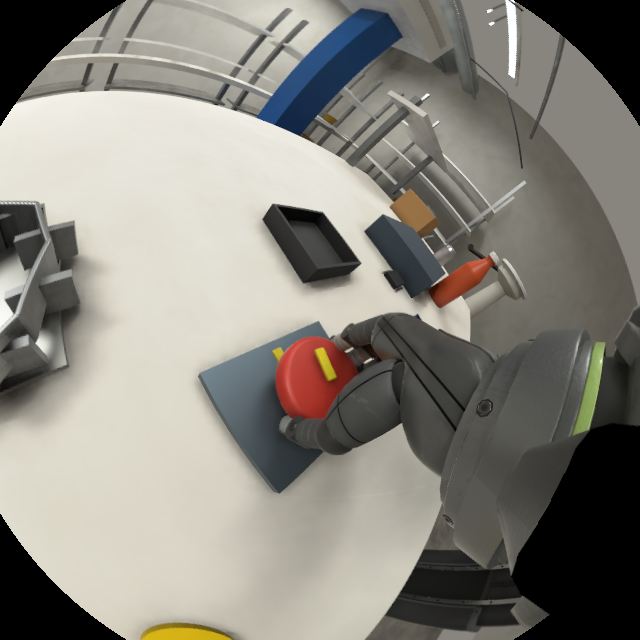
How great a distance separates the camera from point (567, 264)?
210.2 cm

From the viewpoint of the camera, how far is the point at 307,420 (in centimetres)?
10.5

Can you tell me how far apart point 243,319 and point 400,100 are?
1.237 m

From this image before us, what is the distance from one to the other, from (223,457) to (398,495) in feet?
0.583

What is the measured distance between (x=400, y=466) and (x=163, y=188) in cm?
38.8

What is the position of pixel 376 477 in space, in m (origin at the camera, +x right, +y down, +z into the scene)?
(0.052, 0.145, 0.168)

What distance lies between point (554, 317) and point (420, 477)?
4697 mm

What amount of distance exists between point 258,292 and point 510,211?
450.4 cm

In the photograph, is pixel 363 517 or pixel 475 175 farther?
pixel 475 175

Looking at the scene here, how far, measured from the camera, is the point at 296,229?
10.90 inches

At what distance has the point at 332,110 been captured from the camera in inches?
141.57

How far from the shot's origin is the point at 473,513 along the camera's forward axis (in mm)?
23

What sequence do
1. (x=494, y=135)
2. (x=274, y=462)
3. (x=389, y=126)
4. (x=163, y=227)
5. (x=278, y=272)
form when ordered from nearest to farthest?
(x=274, y=462) → (x=163, y=227) → (x=278, y=272) → (x=389, y=126) → (x=494, y=135)

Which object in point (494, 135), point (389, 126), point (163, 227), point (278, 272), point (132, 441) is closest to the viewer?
point (132, 441)

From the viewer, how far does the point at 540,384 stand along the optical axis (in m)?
0.024

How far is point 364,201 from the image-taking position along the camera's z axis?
65.1 cm

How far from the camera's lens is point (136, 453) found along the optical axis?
7.7 cm

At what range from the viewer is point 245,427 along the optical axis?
4.77 inches

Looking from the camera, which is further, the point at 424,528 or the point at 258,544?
the point at 424,528

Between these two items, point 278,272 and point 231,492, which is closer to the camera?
point 231,492

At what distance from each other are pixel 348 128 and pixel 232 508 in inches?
229.64

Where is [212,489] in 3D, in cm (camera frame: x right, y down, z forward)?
(-6.2, 9.8, 9.4)

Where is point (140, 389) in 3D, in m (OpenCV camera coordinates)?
(-0.104, 0.040, 0.097)
